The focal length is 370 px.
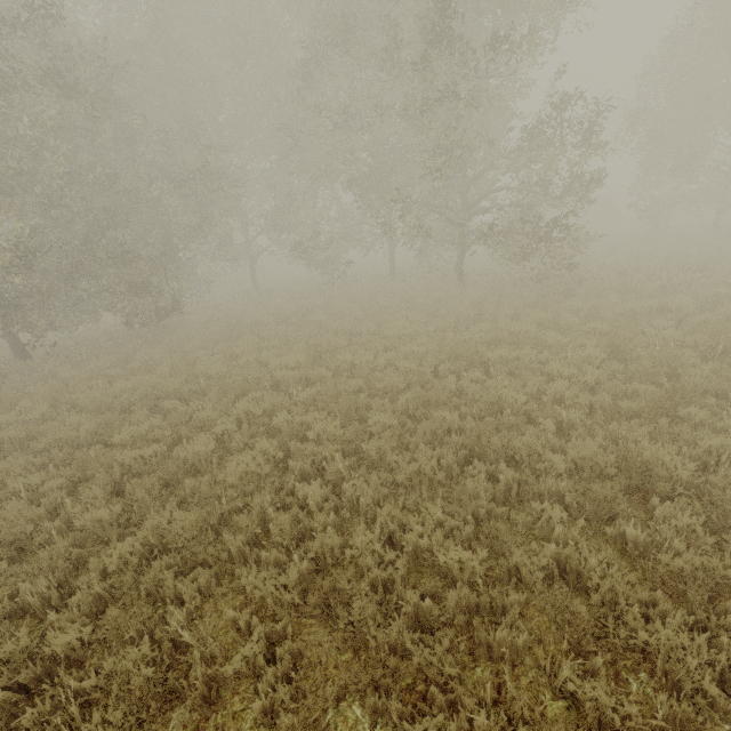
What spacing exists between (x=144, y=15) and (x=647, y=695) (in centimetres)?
2382

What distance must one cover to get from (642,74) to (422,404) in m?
26.8

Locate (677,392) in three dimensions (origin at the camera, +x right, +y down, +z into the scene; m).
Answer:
(5.46, 0.47, 6.39)

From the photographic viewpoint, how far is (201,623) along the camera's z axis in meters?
3.91

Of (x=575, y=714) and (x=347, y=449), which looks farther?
(x=347, y=449)

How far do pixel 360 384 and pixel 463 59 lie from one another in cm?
957

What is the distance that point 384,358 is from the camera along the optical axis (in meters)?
9.81

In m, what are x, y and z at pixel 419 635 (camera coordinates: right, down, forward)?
(0.50, 2.50, 3.39)

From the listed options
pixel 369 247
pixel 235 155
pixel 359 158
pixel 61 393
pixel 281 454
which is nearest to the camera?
pixel 281 454

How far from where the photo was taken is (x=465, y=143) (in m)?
11.9

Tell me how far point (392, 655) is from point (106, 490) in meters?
5.35

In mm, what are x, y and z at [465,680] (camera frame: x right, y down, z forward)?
(865, 2722, 3162)

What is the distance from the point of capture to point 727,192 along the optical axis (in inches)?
776

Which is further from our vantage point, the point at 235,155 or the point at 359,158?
the point at 235,155

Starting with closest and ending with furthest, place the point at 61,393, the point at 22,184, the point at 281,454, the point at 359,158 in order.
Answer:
the point at 281,454 → the point at 61,393 → the point at 22,184 → the point at 359,158

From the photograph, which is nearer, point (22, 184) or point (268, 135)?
point (22, 184)

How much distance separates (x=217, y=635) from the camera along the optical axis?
3840 mm

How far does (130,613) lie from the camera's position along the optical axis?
3.80m

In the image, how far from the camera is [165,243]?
16719 mm

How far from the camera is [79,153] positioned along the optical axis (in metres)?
13.6

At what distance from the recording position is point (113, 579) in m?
4.42

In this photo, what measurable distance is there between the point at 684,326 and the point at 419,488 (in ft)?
27.1

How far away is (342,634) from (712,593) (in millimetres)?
3389
